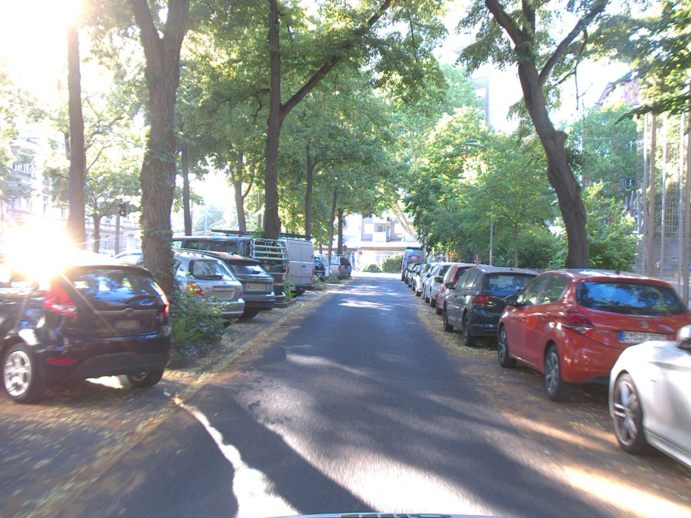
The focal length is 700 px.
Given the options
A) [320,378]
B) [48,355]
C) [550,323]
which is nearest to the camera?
[48,355]

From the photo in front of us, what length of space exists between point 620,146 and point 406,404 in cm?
6365

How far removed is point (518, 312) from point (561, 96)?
575 inches

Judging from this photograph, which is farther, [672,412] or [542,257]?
[542,257]

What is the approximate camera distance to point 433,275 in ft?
77.9

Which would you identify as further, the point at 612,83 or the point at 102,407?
the point at 612,83

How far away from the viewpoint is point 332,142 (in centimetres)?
3769

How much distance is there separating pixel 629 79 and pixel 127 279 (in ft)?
29.2

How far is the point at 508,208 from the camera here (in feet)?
97.7

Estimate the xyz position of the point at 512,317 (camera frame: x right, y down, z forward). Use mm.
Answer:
(2442, 815, 10157)

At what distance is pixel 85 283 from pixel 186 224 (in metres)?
25.8

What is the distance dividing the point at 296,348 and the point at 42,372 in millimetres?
5670

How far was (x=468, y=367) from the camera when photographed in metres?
10.1

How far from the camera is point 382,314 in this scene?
64.4ft

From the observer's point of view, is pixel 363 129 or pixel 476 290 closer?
pixel 476 290

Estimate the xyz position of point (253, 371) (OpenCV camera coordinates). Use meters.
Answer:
(-1.24, 1.44, 9.43)

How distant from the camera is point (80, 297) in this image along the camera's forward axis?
6.92m

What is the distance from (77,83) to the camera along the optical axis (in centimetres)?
1970

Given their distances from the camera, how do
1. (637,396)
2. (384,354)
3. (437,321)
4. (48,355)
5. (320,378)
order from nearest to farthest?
(637,396)
(48,355)
(320,378)
(384,354)
(437,321)

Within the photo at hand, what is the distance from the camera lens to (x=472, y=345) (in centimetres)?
1269

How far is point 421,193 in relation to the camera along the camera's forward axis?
176 feet

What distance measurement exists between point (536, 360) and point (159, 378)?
15.1 ft

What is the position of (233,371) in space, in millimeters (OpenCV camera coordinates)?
(-1510, 1440, 9432)
